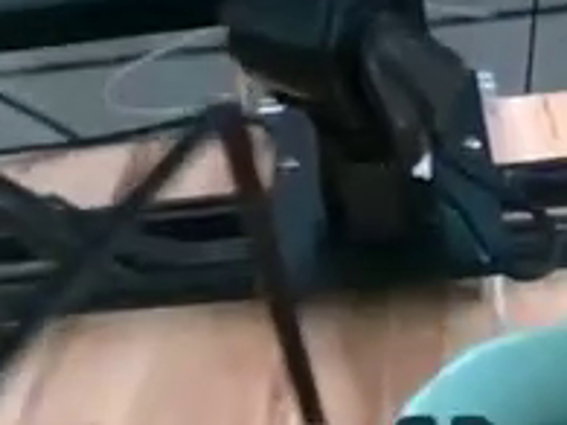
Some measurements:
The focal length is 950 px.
Nearer to camera: pixel (27, 82), or pixel (68, 368)? -> pixel (68, 368)
the camera and pixel (193, 385) more than 0.8 m apart? (Y/N) -> N
Compute the depth of pixel (146, 123) in camera coordinates. Round it. -> roughly 0.68 m
Any idea how far pixel (27, 82) is from pixel (146, 123)? Round it. -> roughly 0.14 m
Find the depth of pixel (187, 263). Round it. -> roughly 0.50 m
the depth at pixel (385, 91)? Round it. -> roughly 0.43 m
